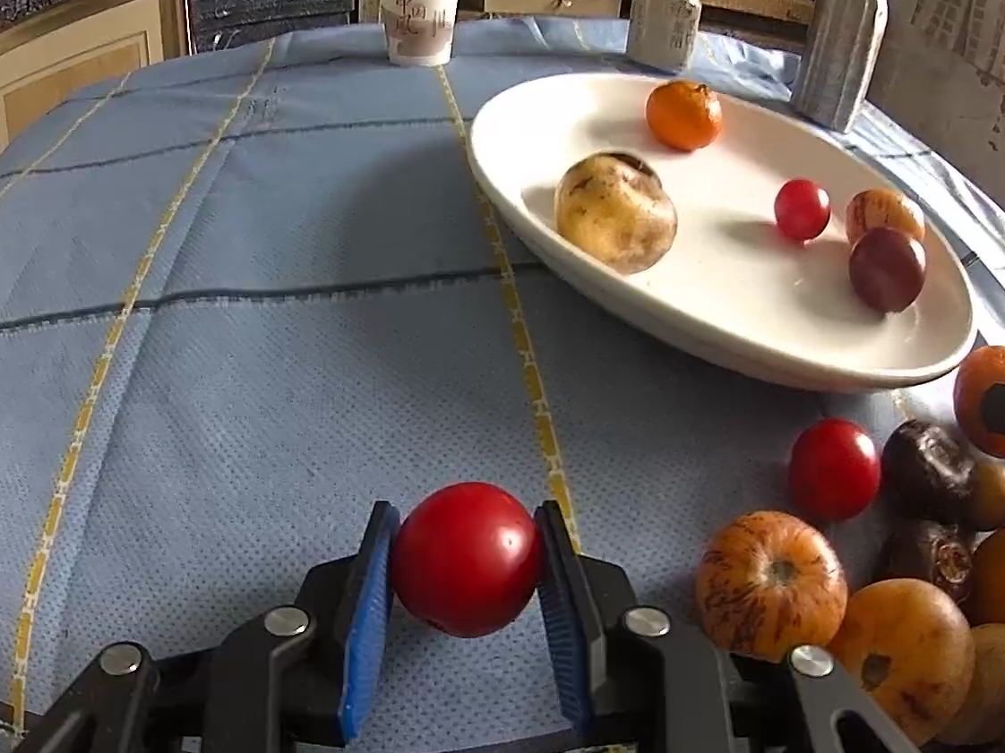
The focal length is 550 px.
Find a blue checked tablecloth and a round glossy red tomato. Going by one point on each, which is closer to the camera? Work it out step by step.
Blue checked tablecloth: at (202, 376), depth ≈ 17.4 cm
Round glossy red tomato: at (467, 558), depth ≈ 10.0 cm
Compare the depths: 10.0 < 17.4
Closer to the camera: round glossy red tomato
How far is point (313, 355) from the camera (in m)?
0.182
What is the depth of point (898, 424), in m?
0.169
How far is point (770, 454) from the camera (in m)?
0.159
